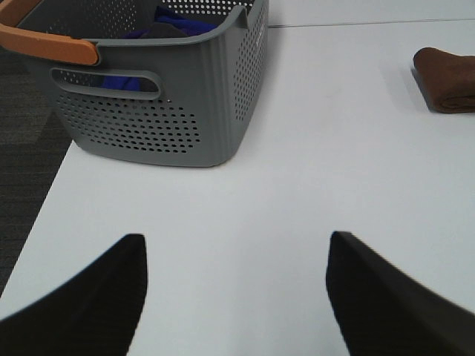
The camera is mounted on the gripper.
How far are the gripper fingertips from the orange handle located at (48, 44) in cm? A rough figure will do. 32 cm
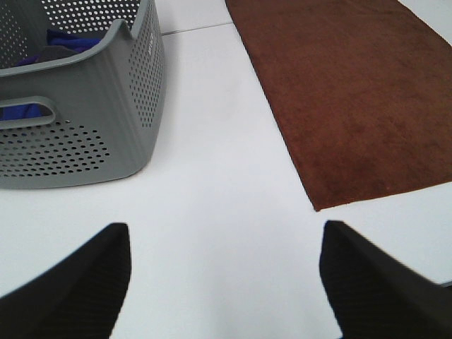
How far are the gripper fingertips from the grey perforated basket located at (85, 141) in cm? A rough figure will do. 31 cm
